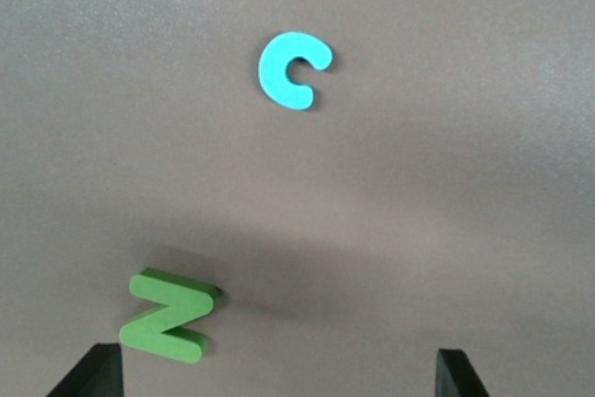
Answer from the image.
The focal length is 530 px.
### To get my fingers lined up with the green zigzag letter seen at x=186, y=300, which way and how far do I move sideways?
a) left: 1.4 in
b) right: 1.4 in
a) left: 1.4 in

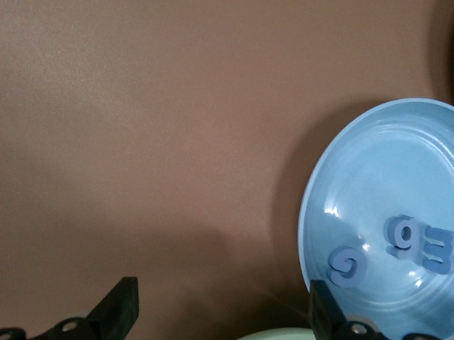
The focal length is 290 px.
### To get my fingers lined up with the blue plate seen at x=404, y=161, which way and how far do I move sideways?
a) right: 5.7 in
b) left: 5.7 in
a) right: 5.7 in

